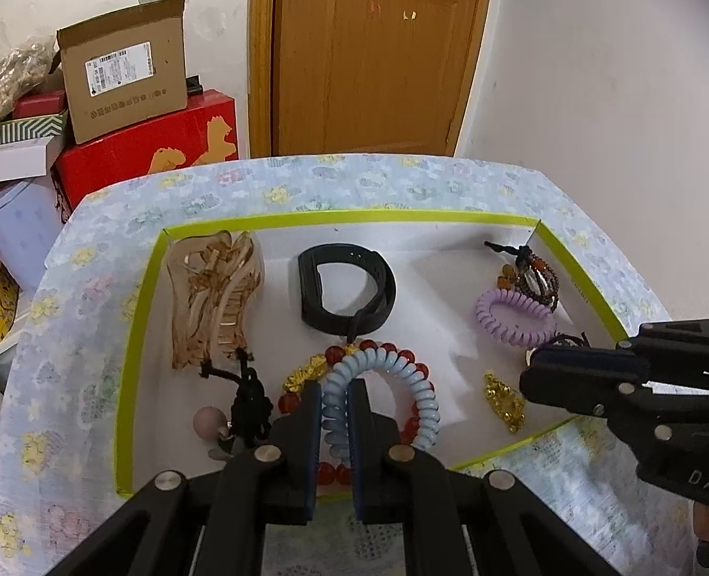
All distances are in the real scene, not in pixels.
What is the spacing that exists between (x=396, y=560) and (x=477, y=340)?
4.97 inches

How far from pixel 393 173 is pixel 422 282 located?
15.8 cm

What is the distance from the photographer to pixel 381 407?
146 mm

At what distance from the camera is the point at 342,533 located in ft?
0.339

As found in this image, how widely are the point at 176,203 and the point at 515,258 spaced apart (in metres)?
0.286

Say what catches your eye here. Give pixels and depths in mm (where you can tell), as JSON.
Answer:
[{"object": "light blue coil hair tie", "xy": [422, 391]}, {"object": "gold charm", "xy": [504, 402], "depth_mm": 149}, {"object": "red bead bracelet", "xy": [406, 354]}, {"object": "black watch band", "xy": [348, 291]}, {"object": "cardboard box", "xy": [125, 79], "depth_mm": 397}, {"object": "purple coil tie", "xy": [515, 317]}]

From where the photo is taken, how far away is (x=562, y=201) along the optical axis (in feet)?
1.166

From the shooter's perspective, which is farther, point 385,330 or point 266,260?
point 266,260

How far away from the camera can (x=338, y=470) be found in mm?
118

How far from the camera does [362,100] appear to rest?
90.2 cm

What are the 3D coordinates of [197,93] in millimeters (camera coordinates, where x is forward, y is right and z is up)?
(608, -361, 470)

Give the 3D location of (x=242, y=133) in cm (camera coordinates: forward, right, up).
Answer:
(78.9, -29.9, 43.1)

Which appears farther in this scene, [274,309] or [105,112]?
[105,112]

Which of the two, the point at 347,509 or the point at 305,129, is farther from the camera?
the point at 305,129

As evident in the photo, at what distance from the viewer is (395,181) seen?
304 mm

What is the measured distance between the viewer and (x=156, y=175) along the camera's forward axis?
27.3cm

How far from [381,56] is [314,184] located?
2.721 ft

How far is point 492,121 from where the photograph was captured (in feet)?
3.892
